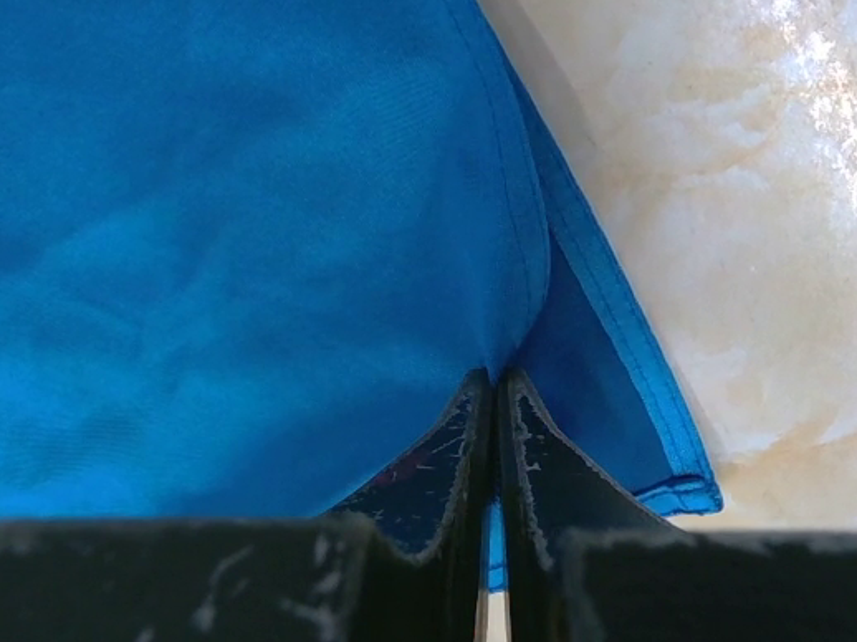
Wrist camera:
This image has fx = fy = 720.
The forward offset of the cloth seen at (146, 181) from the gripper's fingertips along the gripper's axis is 3.6 cm.
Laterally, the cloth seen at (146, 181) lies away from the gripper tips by 7.6 cm left.
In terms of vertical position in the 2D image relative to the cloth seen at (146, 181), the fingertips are further down.
